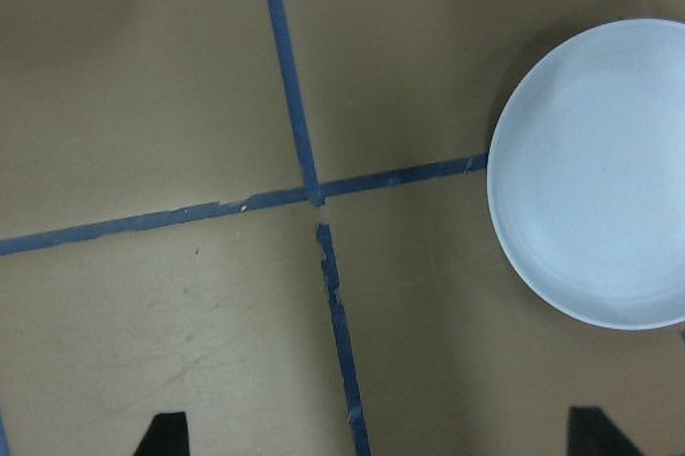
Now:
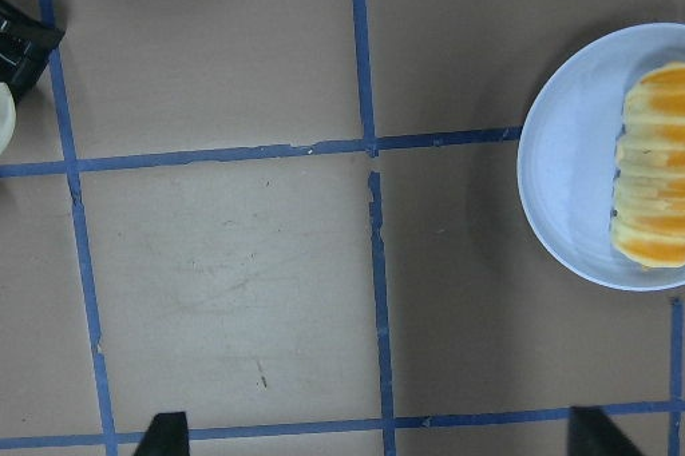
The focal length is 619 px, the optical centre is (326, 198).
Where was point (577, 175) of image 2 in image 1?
[556, 203]
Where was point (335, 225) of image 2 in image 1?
[283, 292]
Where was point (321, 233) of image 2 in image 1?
[268, 303]
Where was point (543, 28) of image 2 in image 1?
[497, 39]
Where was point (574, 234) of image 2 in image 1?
[562, 271]
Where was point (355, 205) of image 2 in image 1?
[304, 265]
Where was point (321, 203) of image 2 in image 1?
[264, 268]
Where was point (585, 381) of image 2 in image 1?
hidden
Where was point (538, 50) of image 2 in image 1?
[494, 64]
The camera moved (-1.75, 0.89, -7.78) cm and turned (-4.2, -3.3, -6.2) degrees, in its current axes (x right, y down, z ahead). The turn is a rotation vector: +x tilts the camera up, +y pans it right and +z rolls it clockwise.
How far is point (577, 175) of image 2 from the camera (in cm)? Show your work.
Same point in image 1: (556, 203)
Lens distortion: small
Corrected for the turn = (556, 203) rotated by (4.2, 3.3, 6.2) degrees = (598, 185)
Parallax in x = 598 − 577 = 21 px
Pixels from centre = 598 − 326 = 272 px
Depth = (focal length × move right − pixels from centre × move ahead) / parallax = (619 × (-1.75) − 272 × (-7.78)) / 21 = (-1083.25 − (-2116.16)) / 21 = 1032.91 / 21 = 49.2 cm
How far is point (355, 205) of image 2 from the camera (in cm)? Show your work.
Same point in image 1: (304, 265)
Lens distortion: small
Corrected for the turn = (304, 265) rotated by (4.2, 3.3, 6.2) degrees = (335, 219)
Parallax in x = 335 − 355 = -20 px
Pixels from centre = 335 − 326 = 9 px
Depth = (focal length × move right − pixels from centre × move ahead) / parallax = (619 × (-1.75) − 9 × (-7.78)) / (-20) = (-1083.25 − (-70.02)) / (-20) = -1013.23 / (-20) = 50.7 cm
